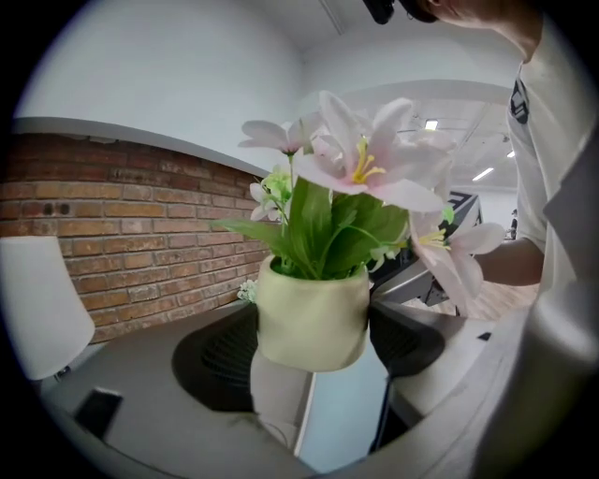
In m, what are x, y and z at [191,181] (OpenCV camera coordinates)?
(-0.458, -0.221, 0.448)

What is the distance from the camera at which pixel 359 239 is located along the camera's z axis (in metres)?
0.070

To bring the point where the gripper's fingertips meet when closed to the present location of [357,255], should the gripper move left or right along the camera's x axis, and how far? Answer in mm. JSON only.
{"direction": "right", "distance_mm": 19}

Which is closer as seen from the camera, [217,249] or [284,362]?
[284,362]

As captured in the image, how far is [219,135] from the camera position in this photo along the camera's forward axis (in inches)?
16.25

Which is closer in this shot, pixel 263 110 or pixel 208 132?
pixel 208 132

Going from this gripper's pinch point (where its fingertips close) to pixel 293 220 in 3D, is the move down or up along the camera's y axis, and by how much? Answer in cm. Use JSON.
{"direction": "up", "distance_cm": 6.1}

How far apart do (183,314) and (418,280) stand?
2.321 ft

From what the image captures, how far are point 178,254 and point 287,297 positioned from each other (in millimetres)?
586

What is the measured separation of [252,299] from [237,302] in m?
0.103

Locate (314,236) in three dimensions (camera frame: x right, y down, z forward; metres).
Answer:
(0.004, 0.000, 0.071)

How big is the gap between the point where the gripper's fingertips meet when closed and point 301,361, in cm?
5.1

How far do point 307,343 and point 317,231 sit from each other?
0.194 feet

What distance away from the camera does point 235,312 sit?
0.062m

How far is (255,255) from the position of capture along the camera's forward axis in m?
0.738

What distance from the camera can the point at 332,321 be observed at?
63mm

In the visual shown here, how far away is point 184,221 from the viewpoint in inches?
17.32

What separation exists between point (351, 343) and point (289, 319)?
0.039 metres

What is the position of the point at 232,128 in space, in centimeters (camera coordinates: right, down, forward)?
(-30.3, -44.1, 45.4)

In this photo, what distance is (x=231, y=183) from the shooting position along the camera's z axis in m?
0.608

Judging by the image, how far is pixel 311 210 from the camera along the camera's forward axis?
67 millimetres

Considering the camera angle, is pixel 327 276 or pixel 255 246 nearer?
pixel 327 276

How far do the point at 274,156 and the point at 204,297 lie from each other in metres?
0.757

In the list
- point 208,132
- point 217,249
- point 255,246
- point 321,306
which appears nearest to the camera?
point 321,306

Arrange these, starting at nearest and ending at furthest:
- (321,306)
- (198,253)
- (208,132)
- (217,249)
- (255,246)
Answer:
(321,306)
(208,132)
(198,253)
(217,249)
(255,246)

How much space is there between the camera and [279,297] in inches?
2.64

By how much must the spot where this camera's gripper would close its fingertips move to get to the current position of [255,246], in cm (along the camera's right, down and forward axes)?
(-28.5, 0.2, 63.5)
